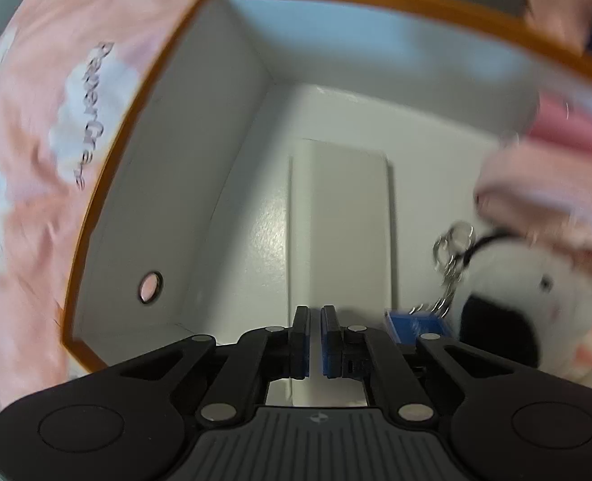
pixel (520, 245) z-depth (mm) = 133
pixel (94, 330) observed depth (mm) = 157
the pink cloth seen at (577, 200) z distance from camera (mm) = 109
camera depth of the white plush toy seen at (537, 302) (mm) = 113
